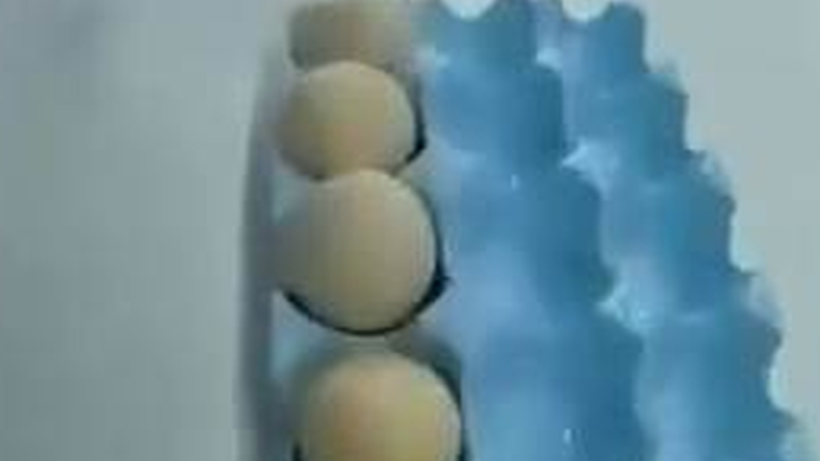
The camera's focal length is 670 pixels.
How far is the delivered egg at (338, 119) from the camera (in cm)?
19.7
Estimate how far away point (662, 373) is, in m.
0.173
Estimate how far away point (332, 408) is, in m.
0.148
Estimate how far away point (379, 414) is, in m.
0.145
